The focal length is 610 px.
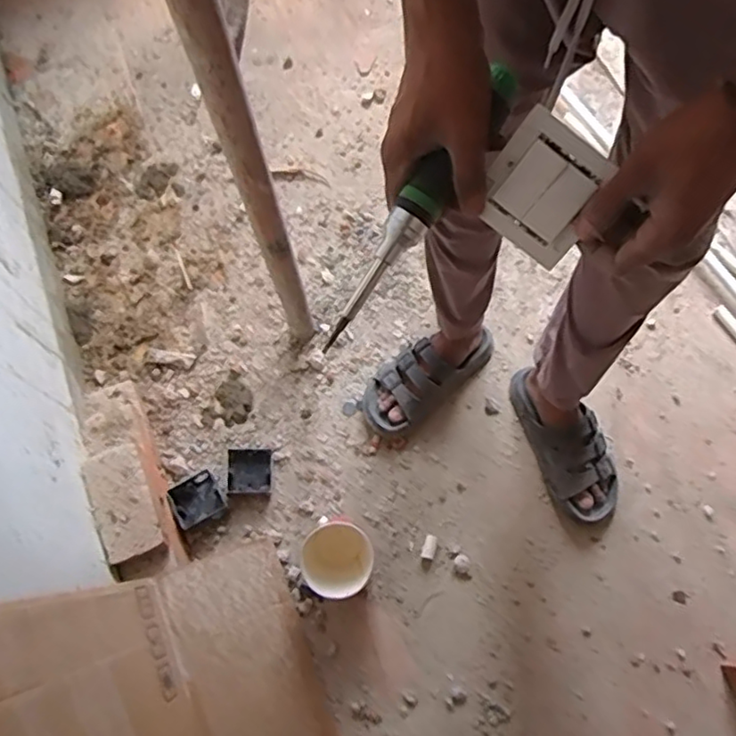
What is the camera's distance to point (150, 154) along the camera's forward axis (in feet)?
4.071

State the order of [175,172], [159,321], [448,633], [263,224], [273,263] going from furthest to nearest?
1. [175,172]
2. [159,321]
3. [448,633]
4. [273,263]
5. [263,224]

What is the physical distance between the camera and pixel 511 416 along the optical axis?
1071 mm

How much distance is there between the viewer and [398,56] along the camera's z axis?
1380mm

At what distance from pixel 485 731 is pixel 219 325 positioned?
781 millimetres

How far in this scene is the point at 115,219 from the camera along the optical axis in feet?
3.885

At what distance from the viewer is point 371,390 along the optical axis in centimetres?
105.1

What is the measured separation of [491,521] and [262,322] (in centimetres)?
53.3

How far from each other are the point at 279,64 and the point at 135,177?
40.1 centimetres

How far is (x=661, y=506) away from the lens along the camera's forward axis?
1021 millimetres

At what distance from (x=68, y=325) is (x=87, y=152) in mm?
385

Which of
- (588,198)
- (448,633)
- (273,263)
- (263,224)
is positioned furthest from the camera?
(448,633)

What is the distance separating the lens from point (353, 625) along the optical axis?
931 mm

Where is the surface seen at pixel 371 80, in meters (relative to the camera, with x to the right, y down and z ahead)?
(0.007, -0.627, 1.338)

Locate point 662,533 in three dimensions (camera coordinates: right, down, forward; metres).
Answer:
(0.485, 0.272, 1.009)

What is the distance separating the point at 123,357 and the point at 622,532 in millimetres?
900

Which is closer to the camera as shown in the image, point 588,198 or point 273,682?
point 588,198

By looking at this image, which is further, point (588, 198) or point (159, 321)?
point (159, 321)

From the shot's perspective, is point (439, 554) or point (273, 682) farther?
point (439, 554)

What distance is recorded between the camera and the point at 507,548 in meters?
0.996

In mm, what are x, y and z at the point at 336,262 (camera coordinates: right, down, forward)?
(-61, -203, 1177)

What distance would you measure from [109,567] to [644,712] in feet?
2.627

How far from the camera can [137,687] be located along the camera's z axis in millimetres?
706
